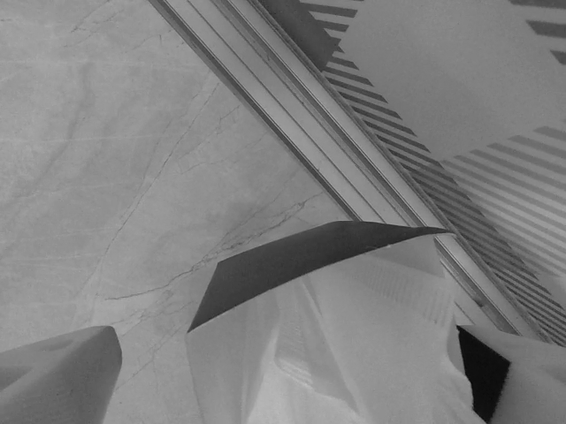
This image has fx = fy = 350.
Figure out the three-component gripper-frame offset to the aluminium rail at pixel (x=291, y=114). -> 0.5 cm to the right / 3.8 cm up / 11.9 cm forward.
